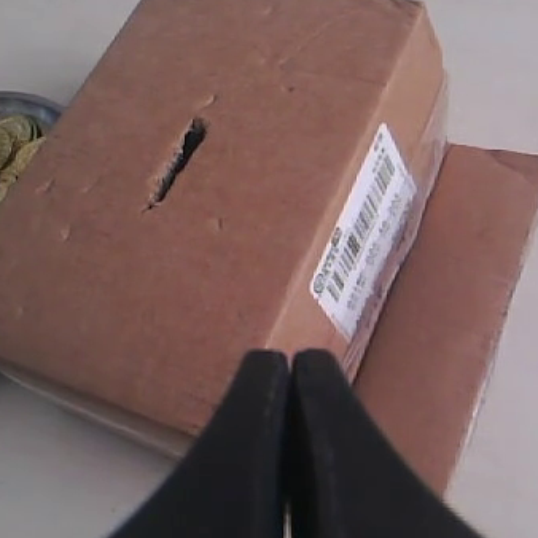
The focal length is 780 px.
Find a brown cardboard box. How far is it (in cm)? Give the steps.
Pixel: (244, 132)
Opposite edges: (62, 118), (394, 273)
Apparent size = √((394 - 62)² + (273 - 118)²) = 366 px
Real size ≈ 15.5 cm
Distance = focal length · real size / apparent size = 780 · 15.5 / 366 = 33.0 cm
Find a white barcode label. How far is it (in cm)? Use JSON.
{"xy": [371, 222], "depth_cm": 30.5}
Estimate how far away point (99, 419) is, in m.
0.302
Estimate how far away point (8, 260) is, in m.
0.300
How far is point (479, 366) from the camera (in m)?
0.338
